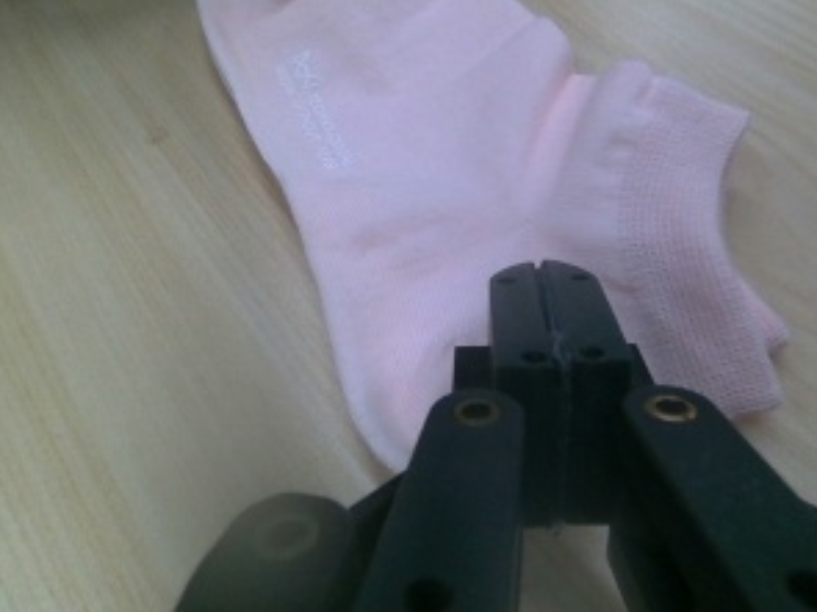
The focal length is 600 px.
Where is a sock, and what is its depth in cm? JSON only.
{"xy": [469, 162], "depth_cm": 12.6}
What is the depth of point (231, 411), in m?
0.113
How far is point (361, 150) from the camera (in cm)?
13.3
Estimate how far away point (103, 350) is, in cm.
12.1
